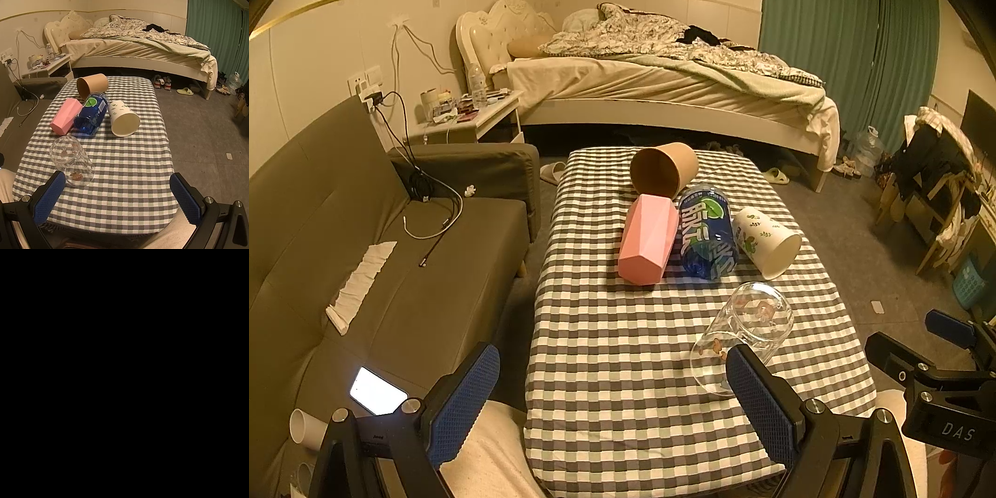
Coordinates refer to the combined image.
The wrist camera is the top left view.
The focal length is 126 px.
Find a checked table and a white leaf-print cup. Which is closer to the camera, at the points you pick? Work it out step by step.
Checked table: at (128, 182), depth ≈ 24.5 cm
White leaf-print cup: at (122, 120), depth ≈ 28.2 cm
Comparison: 24.5 < 28.2
Closer: checked table
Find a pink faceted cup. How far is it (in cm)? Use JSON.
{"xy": [66, 116], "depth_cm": 30.4}
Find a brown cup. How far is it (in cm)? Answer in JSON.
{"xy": [91, 84], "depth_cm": 36.8}
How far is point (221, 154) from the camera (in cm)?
82.8
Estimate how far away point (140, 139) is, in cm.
31.5
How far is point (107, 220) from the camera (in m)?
0.195
